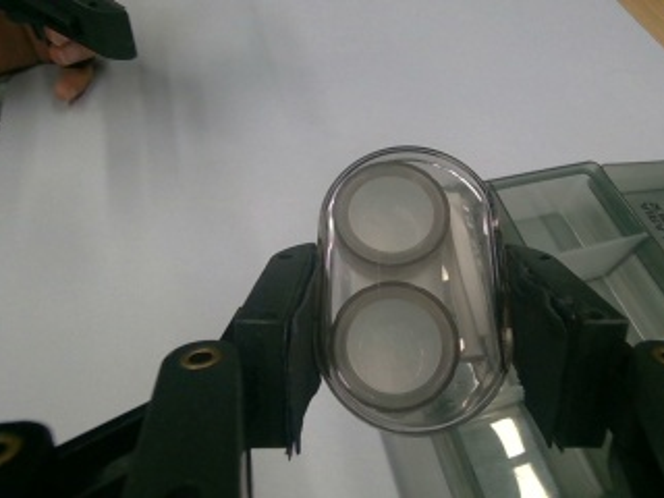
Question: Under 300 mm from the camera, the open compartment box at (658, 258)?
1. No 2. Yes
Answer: 2. Yes

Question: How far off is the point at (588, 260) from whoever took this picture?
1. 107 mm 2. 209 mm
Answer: 2. 209 mm

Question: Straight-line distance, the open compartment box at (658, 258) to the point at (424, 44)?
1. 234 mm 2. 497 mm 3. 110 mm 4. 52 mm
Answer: 1. 234 mm

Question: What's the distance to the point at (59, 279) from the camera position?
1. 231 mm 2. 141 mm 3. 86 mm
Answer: 1. 231 mm

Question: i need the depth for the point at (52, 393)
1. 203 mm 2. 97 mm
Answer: 1. 203 mm

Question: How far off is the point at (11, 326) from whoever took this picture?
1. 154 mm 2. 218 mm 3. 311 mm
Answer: 2. 218 mm

